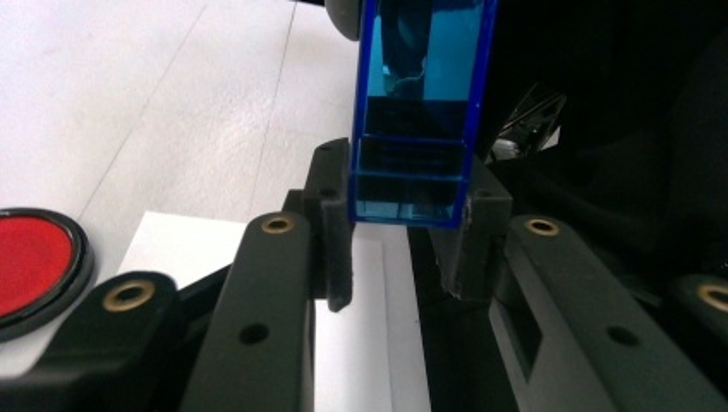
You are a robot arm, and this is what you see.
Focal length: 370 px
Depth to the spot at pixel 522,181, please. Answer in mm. Depth: 358 mm.
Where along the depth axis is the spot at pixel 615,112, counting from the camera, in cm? That's 31.4 cm.
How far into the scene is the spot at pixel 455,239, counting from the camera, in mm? 95 mm or so.
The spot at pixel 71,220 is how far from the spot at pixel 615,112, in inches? That's roughly 15.6 in.
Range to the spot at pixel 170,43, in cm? It's about 34.0 cm away.
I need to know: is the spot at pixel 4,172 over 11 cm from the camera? Yep.
